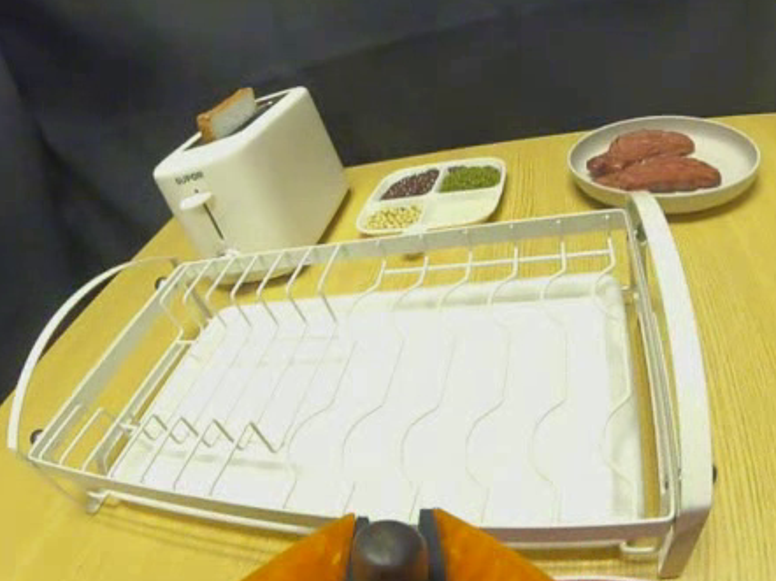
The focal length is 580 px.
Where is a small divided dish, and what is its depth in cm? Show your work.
Position in the image: (446, 188)
Edge pixels: (364, 204), (502, 187)
Apparent size = √((502 - 364)² + (204 - 187)²) = 139 px
Physical size ≈ 15.4 cm
Depth = focal length × physical size / apparent size = 580 × 15.4 / 139 = 64.3 cm
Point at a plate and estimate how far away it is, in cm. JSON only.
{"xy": [727, 150], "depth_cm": 53.2}
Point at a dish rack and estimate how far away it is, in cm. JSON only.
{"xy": [431, 369], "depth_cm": 38.1}
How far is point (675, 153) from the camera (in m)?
0.54
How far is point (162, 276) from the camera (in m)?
0.68
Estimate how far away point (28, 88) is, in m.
0.80
